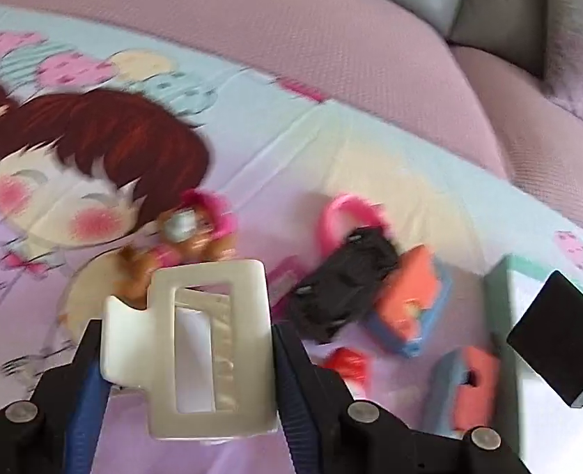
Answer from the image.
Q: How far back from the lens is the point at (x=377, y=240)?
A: 23.9 cm
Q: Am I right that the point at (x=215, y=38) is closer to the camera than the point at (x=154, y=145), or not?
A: no
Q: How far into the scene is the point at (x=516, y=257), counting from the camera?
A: 28.4 cm
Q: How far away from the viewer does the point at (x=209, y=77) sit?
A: 34.0 cm
